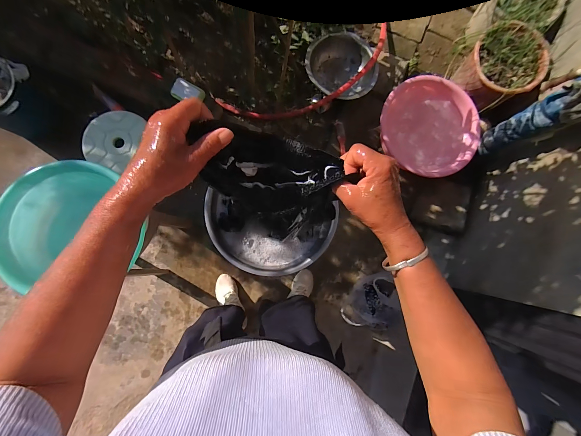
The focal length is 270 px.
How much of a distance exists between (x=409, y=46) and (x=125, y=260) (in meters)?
1.64

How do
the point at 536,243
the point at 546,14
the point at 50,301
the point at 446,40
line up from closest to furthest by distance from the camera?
1. the point at 50,301
2. the point at 536,243
3. the point at 546,14
4. the point at 446,40

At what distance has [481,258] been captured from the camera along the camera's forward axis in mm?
1120

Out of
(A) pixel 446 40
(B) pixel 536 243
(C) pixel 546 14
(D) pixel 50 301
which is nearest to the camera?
(D) pixel 50 301

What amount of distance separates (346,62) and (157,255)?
129.3 cm

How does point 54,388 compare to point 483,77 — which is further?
point 483,77

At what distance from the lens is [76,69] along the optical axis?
1.30 meters

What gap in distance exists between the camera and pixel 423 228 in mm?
1372

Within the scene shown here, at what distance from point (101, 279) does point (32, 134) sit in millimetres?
1479

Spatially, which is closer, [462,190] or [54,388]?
[54,388]

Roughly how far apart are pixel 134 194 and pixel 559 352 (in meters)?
1.06

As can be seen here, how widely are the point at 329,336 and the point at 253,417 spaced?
3.604 ft

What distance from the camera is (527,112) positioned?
988 millimetres

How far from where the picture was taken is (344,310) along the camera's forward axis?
4.018 ft

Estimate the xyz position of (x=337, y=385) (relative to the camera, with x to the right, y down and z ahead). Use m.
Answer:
(0.041, 0.146, 0.240)

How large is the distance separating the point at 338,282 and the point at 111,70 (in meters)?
1.33

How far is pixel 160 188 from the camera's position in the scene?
0.26 metres

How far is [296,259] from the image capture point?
31.41 inches

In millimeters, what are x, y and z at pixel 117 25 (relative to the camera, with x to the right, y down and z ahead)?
(-661, -734, 1048)

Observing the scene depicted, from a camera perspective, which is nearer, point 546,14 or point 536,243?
point 536,243

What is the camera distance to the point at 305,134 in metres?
1.36

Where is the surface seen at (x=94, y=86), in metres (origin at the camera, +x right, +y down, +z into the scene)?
(-0.838, -0.564, 1.175)

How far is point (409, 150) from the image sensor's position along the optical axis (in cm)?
123.8
